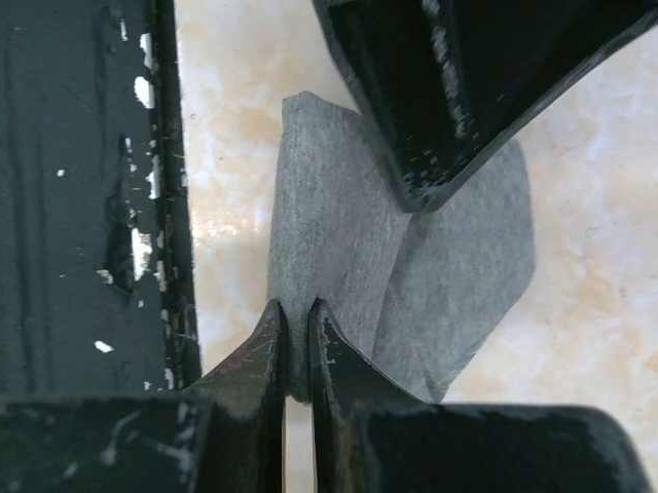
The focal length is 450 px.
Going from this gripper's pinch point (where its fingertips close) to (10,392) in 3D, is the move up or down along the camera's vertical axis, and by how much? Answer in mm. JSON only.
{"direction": "down", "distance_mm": 29}

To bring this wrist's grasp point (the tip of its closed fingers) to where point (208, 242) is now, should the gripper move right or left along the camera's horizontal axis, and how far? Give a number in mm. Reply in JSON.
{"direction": "left", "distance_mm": 38}

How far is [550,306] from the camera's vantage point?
20.1cm

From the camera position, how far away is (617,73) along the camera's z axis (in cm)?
21.3

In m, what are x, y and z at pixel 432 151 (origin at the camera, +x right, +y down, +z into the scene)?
(0.030, -0.027, 0.130)

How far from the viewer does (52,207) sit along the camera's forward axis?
0.507 feet

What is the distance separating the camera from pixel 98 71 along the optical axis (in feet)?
0.524

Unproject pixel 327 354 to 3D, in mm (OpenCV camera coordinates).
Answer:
(0, 24, 97)

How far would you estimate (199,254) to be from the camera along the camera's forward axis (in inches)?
6.62

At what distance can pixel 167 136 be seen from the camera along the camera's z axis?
167 mm

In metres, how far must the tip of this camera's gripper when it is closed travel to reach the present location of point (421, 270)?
0.057

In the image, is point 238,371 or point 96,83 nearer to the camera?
point 238,371

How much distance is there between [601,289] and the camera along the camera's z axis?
208 mm

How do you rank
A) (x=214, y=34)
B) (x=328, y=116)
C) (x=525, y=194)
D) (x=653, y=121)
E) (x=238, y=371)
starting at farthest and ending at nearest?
(x=653, y=121)
(x=525, y=194)
(x=214, y=34)
(x=328, y=116)
(x=238, y=371)

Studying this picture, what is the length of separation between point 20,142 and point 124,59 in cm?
4.8

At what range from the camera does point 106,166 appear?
160 mm

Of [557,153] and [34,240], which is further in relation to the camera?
[557,153]

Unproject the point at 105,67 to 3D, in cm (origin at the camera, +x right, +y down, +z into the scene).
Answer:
(-8.2, -6.6, 16.0)

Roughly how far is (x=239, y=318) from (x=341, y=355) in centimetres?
8.3

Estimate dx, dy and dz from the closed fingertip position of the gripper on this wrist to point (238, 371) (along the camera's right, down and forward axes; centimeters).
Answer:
(-0.9, 0.3, -6.2)

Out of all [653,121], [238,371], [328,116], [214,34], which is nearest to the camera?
[238,371]

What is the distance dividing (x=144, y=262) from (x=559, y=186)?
181mm

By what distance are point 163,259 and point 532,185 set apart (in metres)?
0.160

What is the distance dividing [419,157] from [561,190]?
0.107m

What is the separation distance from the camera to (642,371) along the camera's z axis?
211 millimetres

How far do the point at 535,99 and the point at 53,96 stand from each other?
0.515 ft

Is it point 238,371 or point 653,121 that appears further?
point 653,121
